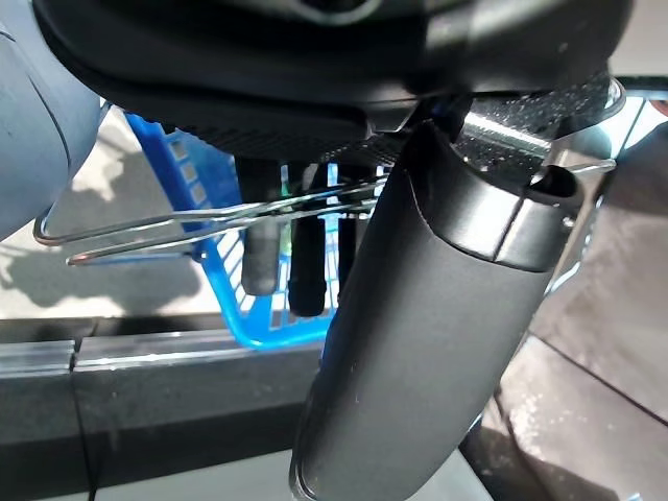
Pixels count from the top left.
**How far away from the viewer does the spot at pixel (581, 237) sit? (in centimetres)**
87.6 cm

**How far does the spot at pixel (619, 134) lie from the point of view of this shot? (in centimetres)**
78.6 cm

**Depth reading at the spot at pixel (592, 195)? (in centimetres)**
83.9 cm

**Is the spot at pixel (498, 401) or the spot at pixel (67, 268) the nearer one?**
The spot at pixel (67, 268)

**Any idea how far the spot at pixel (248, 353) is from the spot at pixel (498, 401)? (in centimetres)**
73.6 cm

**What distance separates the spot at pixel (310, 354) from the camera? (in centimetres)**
71.5 cm

